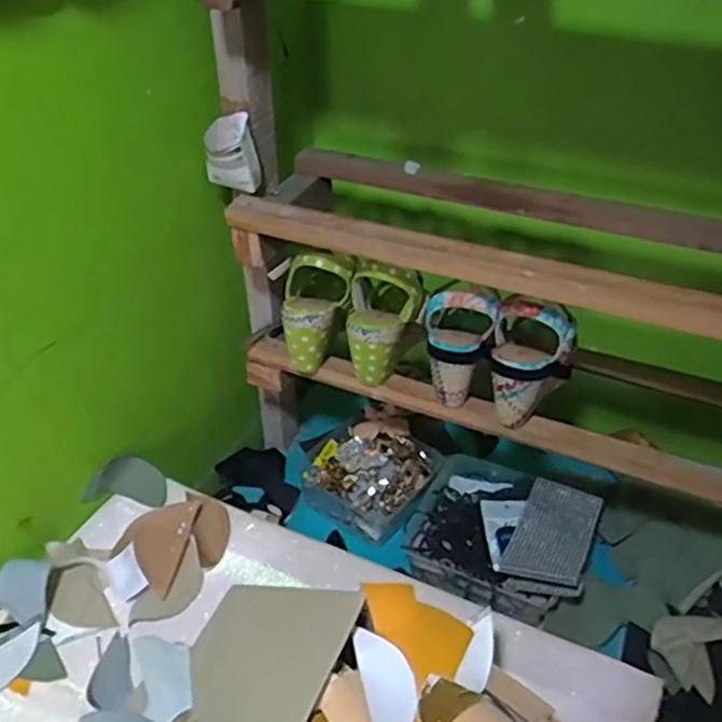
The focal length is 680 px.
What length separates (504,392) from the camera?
733 millimetres

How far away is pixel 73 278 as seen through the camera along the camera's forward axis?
692mm

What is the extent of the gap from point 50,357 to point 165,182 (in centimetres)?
23.5

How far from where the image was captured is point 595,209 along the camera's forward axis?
2.509ft

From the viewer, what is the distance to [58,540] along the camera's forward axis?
74.6 centimetres

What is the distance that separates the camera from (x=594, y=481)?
981 millimetres

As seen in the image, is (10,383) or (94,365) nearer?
(10,383)

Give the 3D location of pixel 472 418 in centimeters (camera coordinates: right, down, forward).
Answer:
(12.8, 6.6, 78.7)

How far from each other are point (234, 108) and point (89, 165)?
0.19 m

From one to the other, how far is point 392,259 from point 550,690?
1.467 feet

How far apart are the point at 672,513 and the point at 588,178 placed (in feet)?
1.58

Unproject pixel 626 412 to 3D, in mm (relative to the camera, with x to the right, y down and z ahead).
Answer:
(415, 80, 1069)

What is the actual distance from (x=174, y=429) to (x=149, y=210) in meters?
0.33

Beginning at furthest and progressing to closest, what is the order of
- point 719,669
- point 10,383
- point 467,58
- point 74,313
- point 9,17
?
point 467,58 → point 719,669 → point 74,313 → point 10,383 → point 9,17

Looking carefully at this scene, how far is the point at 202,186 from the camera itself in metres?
0.82

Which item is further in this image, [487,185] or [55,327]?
[487,185]

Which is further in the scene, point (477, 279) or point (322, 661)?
point (477, 279)

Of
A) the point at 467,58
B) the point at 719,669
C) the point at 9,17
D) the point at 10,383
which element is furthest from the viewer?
the point at 467,58

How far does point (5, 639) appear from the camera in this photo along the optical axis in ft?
2.21

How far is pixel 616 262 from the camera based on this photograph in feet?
3.15

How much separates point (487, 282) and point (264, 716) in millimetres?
440

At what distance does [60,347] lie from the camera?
69.7 cm

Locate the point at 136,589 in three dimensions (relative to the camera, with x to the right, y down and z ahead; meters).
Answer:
(-0.233, 0.237, 0.708)
